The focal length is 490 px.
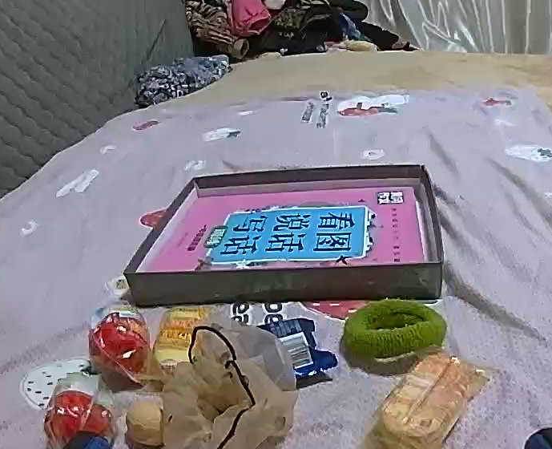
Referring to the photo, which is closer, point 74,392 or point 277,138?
point 74,392

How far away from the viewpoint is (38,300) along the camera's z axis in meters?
0.490

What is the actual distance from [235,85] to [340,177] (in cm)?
89.5

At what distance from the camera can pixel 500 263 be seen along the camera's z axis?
0.435 m

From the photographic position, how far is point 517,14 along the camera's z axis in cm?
235.8

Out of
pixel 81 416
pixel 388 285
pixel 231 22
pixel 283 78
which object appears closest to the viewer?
pixel 81 416

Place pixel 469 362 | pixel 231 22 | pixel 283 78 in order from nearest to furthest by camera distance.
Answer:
pixel 469 362 < pixel 283 78 < pixel 231 22

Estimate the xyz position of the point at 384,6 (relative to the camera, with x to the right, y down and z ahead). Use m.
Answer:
(0.552, -1.193, 2.438)

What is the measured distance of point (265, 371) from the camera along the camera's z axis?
283 mm

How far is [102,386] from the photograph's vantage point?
0.358 metres

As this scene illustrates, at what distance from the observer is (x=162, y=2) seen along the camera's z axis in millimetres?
1671

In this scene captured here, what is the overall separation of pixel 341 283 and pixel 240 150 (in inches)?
16.37

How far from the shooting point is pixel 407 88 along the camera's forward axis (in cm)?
111.5

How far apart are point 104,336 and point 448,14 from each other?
8.524 feet

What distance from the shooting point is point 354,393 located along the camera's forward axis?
310mm

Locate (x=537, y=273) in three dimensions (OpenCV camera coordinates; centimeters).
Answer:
(23.9, 4.0, 40.5)

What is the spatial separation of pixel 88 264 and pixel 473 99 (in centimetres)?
80.0

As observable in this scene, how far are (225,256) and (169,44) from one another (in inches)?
55.44

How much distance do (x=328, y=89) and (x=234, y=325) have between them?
990 millimetres

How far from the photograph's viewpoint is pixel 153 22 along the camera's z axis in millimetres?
1588

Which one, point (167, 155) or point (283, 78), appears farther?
point (283, 78)

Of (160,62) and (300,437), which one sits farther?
(160,62)

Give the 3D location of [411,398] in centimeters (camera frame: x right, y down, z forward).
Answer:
(8.0, 10.2, 27.0)
